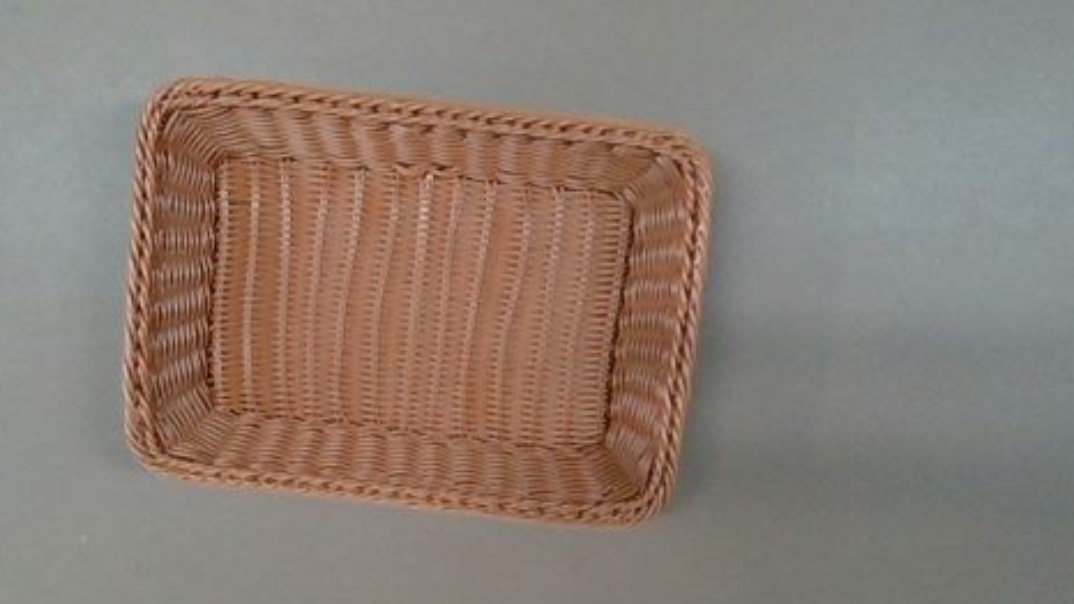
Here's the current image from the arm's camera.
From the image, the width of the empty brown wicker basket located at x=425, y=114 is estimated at 24.2 cm.
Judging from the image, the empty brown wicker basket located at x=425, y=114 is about 34.5 cm long.
